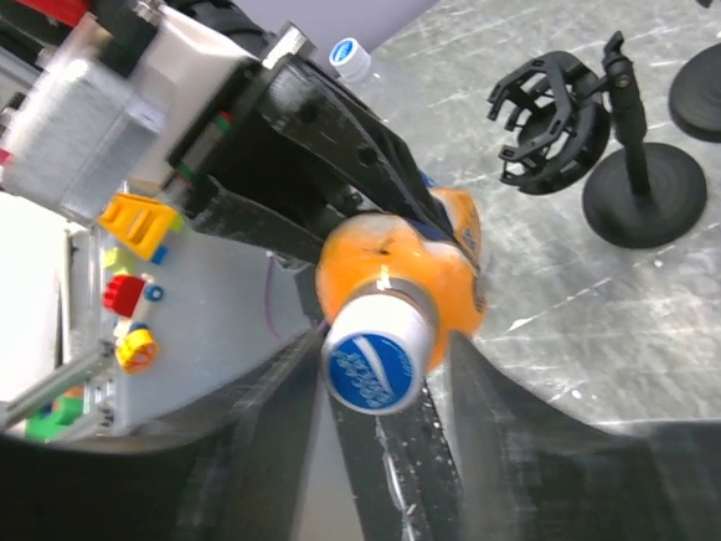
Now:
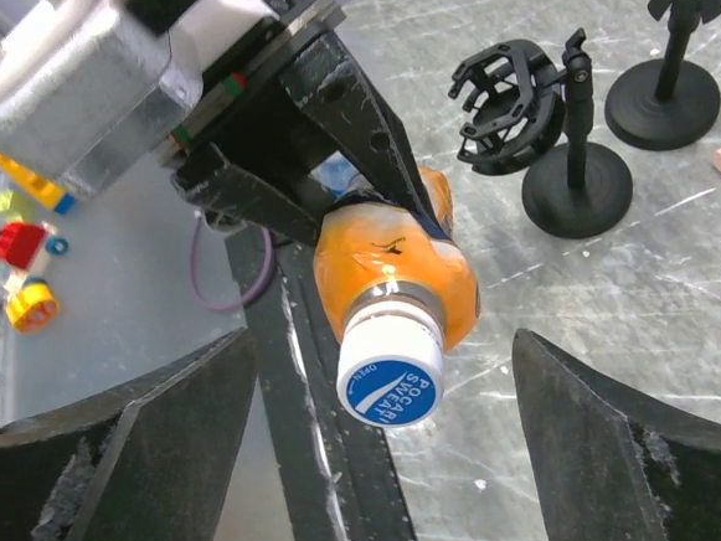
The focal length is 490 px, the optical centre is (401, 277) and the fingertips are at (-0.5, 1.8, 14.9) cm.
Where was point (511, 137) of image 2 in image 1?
[553, 154]
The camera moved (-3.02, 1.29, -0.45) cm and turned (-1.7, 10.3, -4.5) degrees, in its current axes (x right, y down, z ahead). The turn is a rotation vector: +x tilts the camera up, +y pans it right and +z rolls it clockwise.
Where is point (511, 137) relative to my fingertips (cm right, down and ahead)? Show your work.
Same point in image 1: (553, 154)
Lens distortion: small
Without the rotation = (553, 154) rotated by (1.7, -10.3, 4.5) degrees = (471, 152)
Disparity in x = 471 - 511 = -40 px
Pixels from centre = 471 - 401 = 70 px
Depth = (focal length * move right - pixels from centre * move ahead) / disparity = (490 * (-3.02) - 70 * (-0.45)) / (-40) = (-1479.8 - (-31.5)) / (-40) = -1448.3 / (-40) = 36.2 cm
Right of the camera ~ 8.2 cm
Down from the camera ~ -10.5 cm
Offset = (right, down, depth) - fingertips = (8.2, -10.5, 36.2) - (-0.5, 1.8, 14.9) = (8.7, -12.3, 21.3) cm
Between the fingers? no
